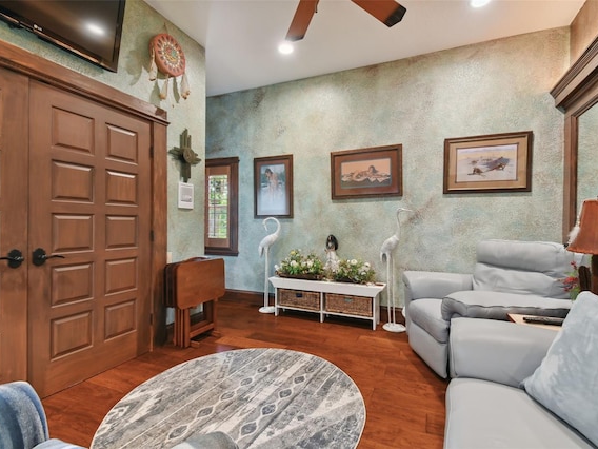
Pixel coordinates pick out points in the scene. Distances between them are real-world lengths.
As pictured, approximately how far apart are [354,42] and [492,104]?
1.56 meters

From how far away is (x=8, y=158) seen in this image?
1.75 metres

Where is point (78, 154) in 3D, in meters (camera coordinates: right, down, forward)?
(-1.54, -0.49, 2.09)

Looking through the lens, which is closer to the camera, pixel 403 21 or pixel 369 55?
pixel 403 21

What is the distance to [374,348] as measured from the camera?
2632mm

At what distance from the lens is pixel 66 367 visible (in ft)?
6.73

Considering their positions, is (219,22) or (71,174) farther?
(219,22)

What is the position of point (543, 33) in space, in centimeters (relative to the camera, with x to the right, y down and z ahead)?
(237, -185, 275)

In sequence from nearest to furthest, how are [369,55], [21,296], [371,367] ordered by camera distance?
[21,296] < [371,367] < [369,55]

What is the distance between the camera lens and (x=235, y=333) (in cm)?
302

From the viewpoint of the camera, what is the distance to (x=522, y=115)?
2856mm

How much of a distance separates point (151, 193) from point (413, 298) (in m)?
2.57

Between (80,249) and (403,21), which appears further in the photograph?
(403,21)

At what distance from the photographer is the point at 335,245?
3.58m

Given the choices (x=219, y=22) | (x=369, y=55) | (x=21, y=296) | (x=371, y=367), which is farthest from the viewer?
(x=369, y=55)

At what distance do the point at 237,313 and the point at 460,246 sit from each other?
8.91 feet

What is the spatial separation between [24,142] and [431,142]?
3431mm

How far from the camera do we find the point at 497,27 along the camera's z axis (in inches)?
108

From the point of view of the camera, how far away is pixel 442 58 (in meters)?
3.12

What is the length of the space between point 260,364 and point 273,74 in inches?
133

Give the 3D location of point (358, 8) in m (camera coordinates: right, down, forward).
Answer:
(0.51, -1.85, 2.50)

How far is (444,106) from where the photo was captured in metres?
3.12

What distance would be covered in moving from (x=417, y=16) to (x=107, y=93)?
267 centimetres
